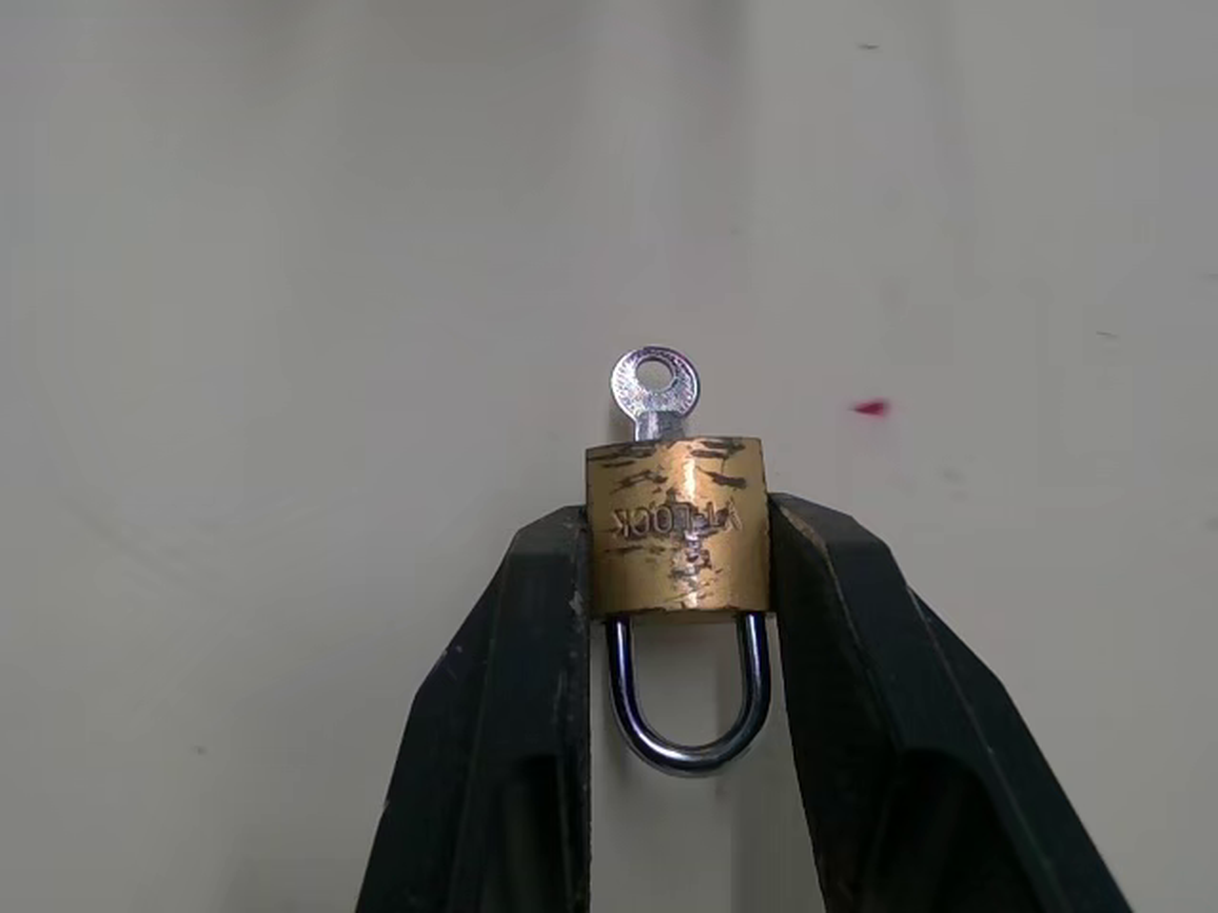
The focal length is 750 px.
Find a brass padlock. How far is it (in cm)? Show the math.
Location: (678, 508)
Opposite edges: (671, 351), (690, 775)
Apparent size = √((690 − 671)² + (775 − 351)²) = 424 px
True size ≈ 5.7 cm
Depth = focal length × true size / apparent size = 750 × 5.7 / 424 = 10.1 cm
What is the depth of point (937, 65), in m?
0.142
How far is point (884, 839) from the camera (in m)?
0.067
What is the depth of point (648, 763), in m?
0.092
